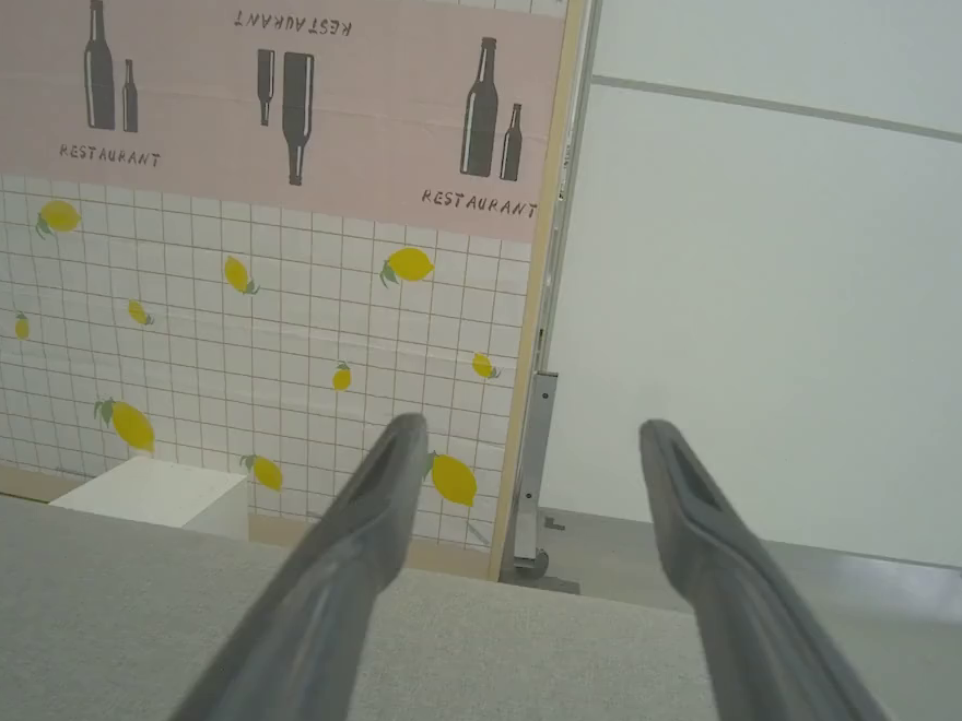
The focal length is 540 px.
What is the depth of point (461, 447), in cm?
93.5
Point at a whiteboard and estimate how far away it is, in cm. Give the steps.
Pixel: (880, 300)
Edge pixels: (842, 549), (904, 135)
Span in pixels = √((904 - 842)² + (549 - 135)²) = 419 px
Real span ≈ 81.7 cm
Distance = focal length · real span / span in pixels = 540 · 81.7 / 419 = 105.3 cm
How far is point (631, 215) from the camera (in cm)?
100.4
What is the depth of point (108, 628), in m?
0.333
